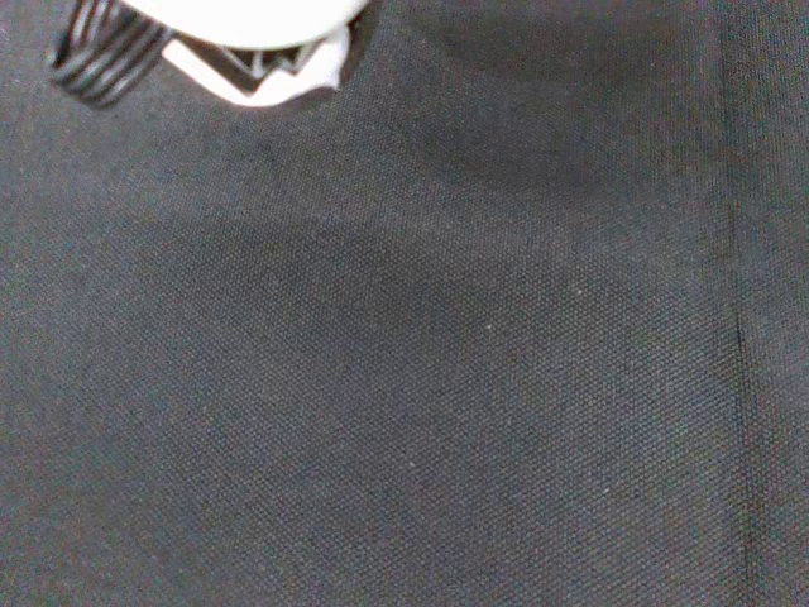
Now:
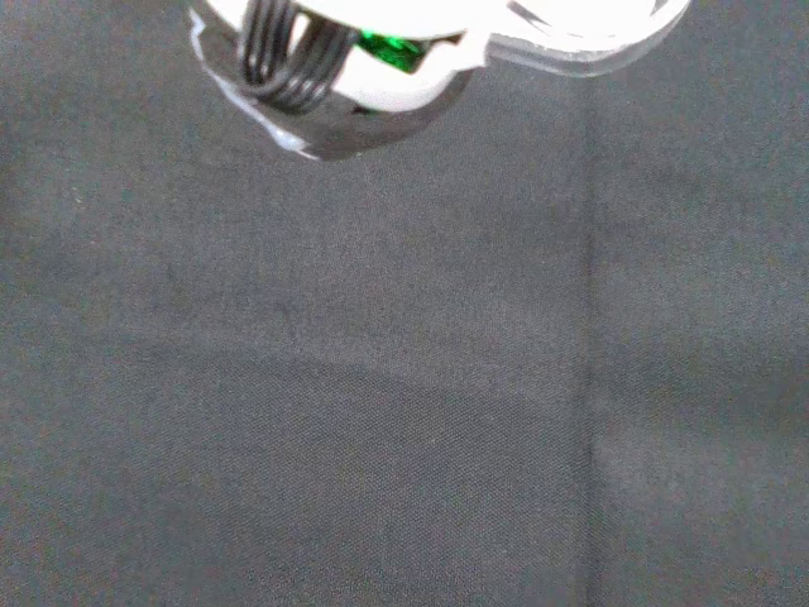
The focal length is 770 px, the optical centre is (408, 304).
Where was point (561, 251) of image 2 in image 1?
[682, 45]
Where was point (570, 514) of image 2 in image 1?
[709, 430]
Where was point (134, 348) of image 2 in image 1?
[58, 211]
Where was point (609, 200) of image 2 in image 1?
out of view
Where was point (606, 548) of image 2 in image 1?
[769, 482]
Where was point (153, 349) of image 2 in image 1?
[84, 211]
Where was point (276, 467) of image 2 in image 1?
[254, 369]
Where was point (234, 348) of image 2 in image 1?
[197, 205]
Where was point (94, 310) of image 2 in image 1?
[7, 163]
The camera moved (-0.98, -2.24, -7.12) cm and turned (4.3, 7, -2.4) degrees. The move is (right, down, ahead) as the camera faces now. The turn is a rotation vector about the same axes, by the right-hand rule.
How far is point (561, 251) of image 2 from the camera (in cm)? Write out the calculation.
In image 1: (682, 45)
Lens distortion: small
With the camera's turn undone = (682, 45) rotated by (-4.3, -7, 2.4) degrees = (584, 125)
Disparity in y = 125 − 251 = -126 px
Pixels from centre = 125 − 304 = -179 px
Depth = (focal length × move down − pixels from centre × move ahead) ÷ disparity = (770 × (-2.24) − (-179) × (-7.12)) ÷ (-126) = (-1724.8 − 1274.48) ÷ (-126) = -2999.28 ÷ (-126) = 23.8 cm
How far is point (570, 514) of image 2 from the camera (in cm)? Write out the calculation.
In image 1: (709, 430)
Lens distortion: small
With the camera's turn undone = (709, 430) rotated by (-4.3, -7, 2.4) degrees = (602, 494)
Disparity in x = 602 − 570 = 32 px
Pixels from centre = 602 − 408 = 194 px
Depth = (focal length × move right − pixels from centre × move ahead) ÷ disparity = (770 × (-0.98) − 194 × (-7.12)) ÷ 32 = (-754.6 − (-1381.28)) ÷ 32 = 626.68 ÷ 32 = 19.6 cm
